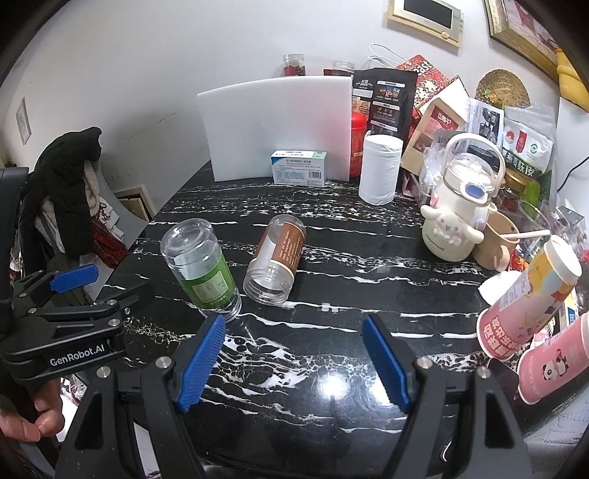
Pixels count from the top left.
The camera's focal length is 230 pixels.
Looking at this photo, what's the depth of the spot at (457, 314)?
0.251 metres
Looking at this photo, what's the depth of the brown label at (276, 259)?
0.274 metres
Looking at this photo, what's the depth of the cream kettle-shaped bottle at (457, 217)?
0.246 metres
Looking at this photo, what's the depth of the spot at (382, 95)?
0.397 metres
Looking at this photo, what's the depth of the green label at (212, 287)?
0.228 metres
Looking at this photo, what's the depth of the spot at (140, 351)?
0.248 metres
